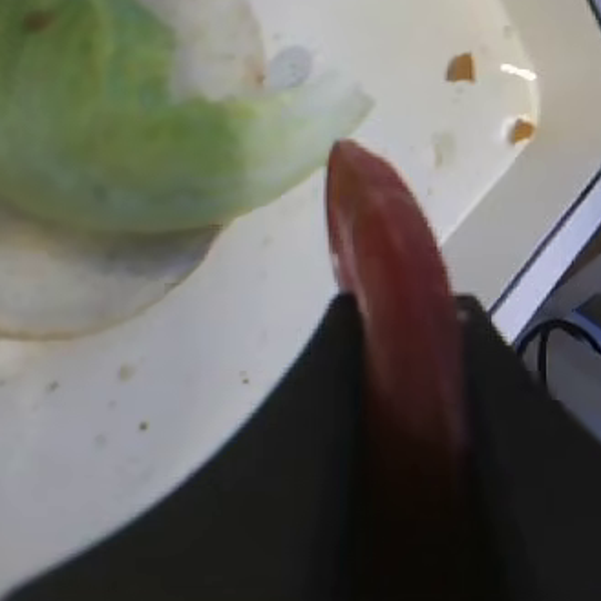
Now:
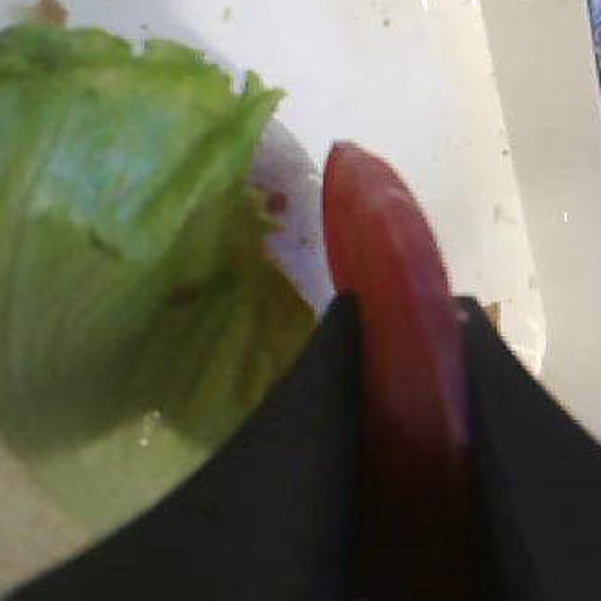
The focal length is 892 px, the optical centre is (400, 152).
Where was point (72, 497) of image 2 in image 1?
[5, 184]
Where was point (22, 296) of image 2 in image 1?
out of view
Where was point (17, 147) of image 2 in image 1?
out of view
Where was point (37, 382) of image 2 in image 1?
out of view
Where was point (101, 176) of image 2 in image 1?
out of view
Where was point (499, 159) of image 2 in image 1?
out of view
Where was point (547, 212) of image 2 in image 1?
out of view
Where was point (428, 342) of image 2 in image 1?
on the gripper
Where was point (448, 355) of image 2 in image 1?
on the gripper
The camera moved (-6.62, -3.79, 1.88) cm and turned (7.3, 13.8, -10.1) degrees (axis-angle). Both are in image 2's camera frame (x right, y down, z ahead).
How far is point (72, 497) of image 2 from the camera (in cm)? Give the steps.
In image 1: (5, 184)
Lens distortion: small
With the camera's turn undone = (5, 184) rotated by (-7.3, -13.8, 10.1) degrees = (-303, 210)
Shift in x = -303 - 72 = -375 px
Pixels from centre = -303 - 400 = -703 px
Depth = (focal length · move right - pixels from centre · move ahead) / shift = (892 · (-6.62) - (-703) · 1.88) / (-375) = (-5905.04 - (-1321.64)) / (-375) = -4583.4 / (-375) = 12.2 cm
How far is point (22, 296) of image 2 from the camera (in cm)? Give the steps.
In image 1: out of view, so can't triangulate
Depth by eye ≈ 10.8 cm
